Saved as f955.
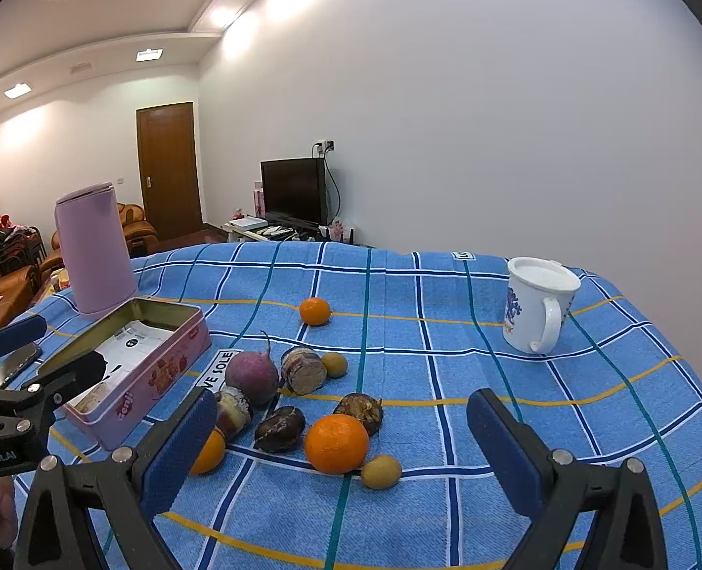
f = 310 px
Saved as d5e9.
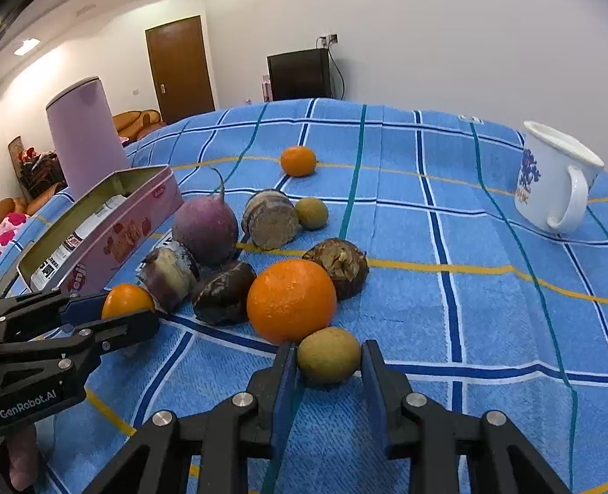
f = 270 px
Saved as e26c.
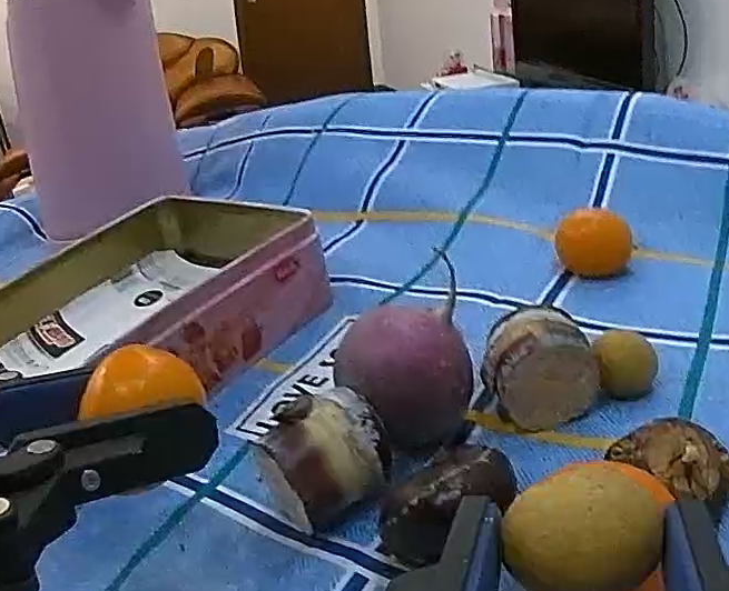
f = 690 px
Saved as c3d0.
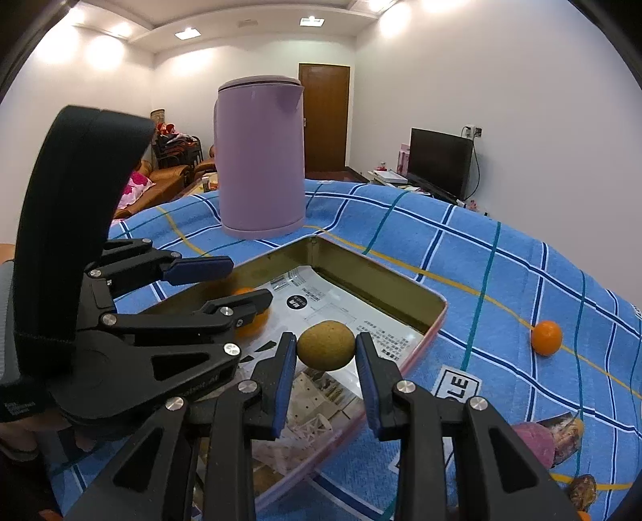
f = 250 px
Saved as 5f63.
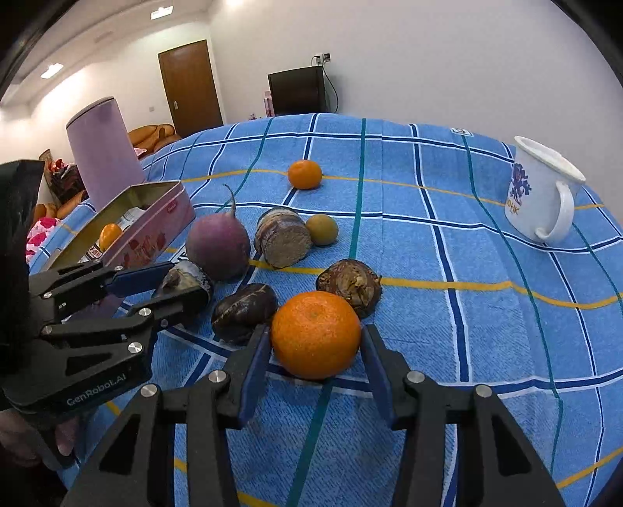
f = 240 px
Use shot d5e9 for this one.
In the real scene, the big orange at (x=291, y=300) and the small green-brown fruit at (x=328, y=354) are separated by 0.030m, point to point.
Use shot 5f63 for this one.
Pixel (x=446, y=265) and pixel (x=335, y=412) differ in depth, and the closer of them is pixel (x=335, y=412).
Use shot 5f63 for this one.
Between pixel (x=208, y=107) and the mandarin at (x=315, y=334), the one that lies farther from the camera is pixel (x=208, y=107).
